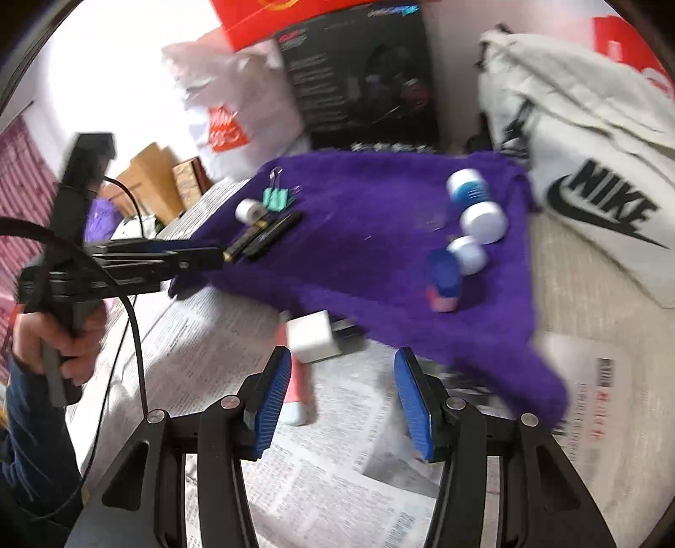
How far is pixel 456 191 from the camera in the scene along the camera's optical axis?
21.1 cm

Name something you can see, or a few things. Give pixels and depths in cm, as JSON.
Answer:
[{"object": "blue-and-white bottle", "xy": [477, 202], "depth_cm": 18.6}, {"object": "pink tube", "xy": [298, 392], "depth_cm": 15.8}, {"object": "purple towel", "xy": [380, 236], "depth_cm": 23.5}, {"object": "white plug", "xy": [312, 339], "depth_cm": 16.1}]

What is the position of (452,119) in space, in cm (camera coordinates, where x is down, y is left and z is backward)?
(-27.3, -17.6, -32.6)

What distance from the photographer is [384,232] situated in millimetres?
238

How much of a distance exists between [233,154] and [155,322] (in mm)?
285

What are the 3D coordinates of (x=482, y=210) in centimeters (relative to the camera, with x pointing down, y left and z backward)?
(-6.2, -11.1, -17.8)

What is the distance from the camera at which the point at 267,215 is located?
0.970ft

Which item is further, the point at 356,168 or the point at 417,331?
the point at 356,168

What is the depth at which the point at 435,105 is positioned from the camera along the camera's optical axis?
250 mm

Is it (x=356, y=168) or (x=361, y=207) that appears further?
(x=356, y=168)

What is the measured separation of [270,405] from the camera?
8.1 cm

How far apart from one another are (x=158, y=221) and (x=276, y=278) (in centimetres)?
112.4

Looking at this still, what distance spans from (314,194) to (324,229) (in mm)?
81

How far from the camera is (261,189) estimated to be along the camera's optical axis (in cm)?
33.0

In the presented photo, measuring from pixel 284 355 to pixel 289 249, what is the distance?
6.46 inches

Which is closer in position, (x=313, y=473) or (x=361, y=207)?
(x=313, y=473)

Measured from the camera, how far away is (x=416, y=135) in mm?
299

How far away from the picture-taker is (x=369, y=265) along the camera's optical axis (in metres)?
0.217
